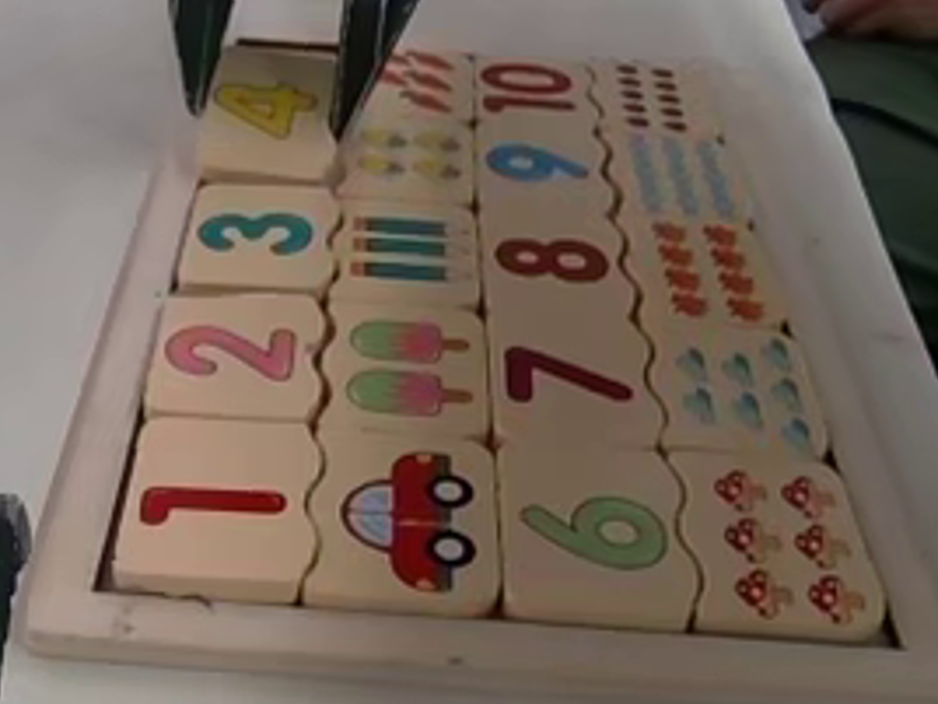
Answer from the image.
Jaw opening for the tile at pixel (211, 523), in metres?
Maybe 0.027 m.
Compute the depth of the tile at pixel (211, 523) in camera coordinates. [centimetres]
20.3 cm from the camera.
